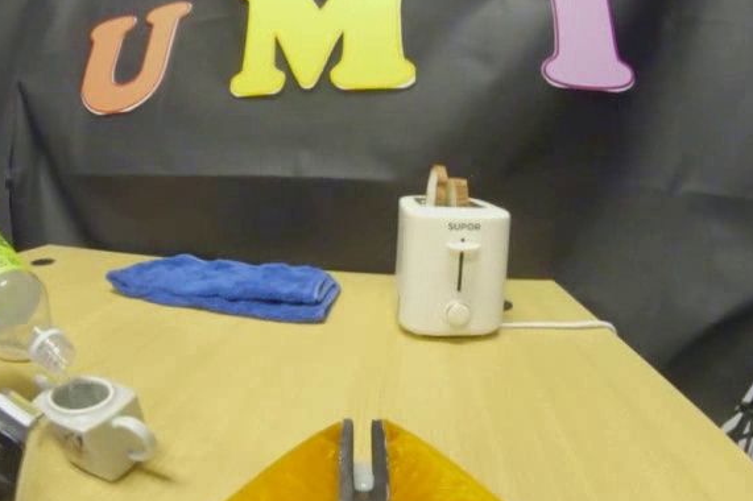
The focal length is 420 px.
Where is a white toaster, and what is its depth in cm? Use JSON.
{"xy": [450, 240], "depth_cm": 45.5}
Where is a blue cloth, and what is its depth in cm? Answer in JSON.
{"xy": [280, 293], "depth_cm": 55.6}
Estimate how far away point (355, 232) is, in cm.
73.1
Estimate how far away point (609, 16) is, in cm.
50.7
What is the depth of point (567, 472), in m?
0.220
